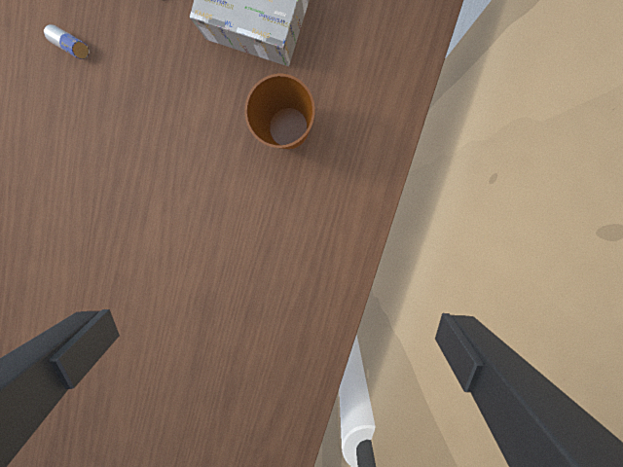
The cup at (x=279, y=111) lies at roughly 15.9 inches from the camera.
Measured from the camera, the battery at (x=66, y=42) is 15.5 inches away.
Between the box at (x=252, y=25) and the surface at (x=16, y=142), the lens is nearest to the box at (x=252, y=25).
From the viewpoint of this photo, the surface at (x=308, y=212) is 16.6 inches away.
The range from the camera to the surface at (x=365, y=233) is 16.5 inches.
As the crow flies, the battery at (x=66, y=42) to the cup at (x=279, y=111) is 13.2 inches.
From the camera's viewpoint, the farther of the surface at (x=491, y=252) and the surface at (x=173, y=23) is the surface at (x=173, y=23).
